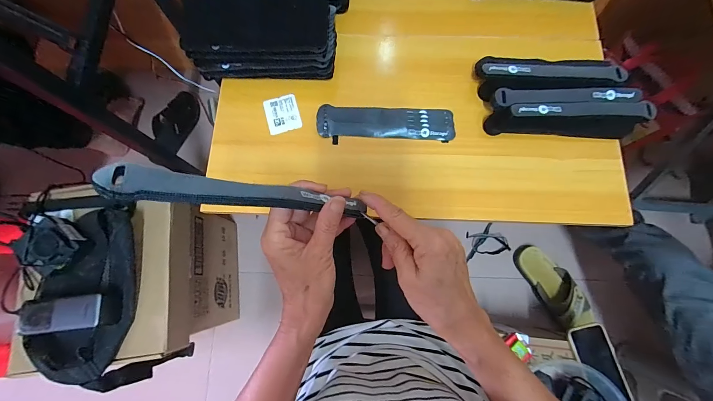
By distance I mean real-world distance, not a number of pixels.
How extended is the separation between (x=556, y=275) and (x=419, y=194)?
2.131 feet

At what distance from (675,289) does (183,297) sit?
0.940 meters

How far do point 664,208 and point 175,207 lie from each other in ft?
4.477

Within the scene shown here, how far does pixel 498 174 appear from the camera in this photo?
16.75 inches

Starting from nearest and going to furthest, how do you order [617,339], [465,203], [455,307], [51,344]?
[455,307] → [465,203] → [51,344] → [617,339]

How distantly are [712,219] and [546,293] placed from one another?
538 mm

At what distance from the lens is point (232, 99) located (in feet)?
1.521

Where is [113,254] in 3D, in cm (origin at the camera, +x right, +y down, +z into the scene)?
(-42.4, 9.5, 53.1)

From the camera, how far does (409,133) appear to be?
44.5cm

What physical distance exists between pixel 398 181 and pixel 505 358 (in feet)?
0.816

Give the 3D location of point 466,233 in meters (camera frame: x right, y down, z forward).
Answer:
(0.326, 0.097, 0.903)

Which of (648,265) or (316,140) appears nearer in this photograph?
(316,140)

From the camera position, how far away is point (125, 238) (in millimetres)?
531

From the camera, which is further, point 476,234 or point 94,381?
point 476,234

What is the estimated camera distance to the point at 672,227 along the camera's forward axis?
0.943 metres

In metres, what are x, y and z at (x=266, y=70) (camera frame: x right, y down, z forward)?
(-0.137, -0.197, 0.462)

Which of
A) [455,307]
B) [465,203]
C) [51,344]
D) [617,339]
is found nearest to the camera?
[455,307]

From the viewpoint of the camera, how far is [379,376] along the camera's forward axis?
32.3 cm

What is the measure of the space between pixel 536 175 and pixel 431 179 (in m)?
0.149

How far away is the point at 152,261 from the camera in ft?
1.809

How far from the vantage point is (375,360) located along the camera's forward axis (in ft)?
1.174

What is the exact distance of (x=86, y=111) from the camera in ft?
1.726

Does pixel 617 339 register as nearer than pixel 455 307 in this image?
No
